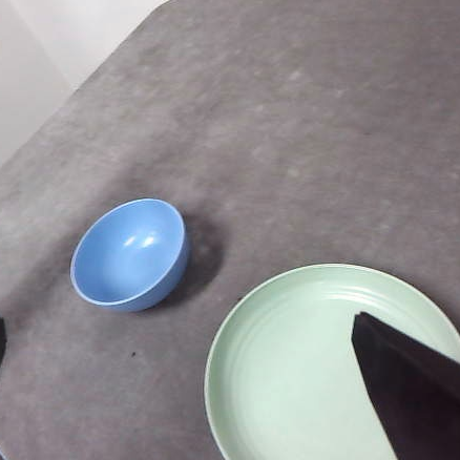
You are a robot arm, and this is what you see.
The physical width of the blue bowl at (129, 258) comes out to 13.1 centimeters.
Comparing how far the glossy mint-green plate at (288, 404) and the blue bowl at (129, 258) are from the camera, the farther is the blue bowl.
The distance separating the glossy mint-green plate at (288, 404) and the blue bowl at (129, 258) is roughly 24.4 centimeters.
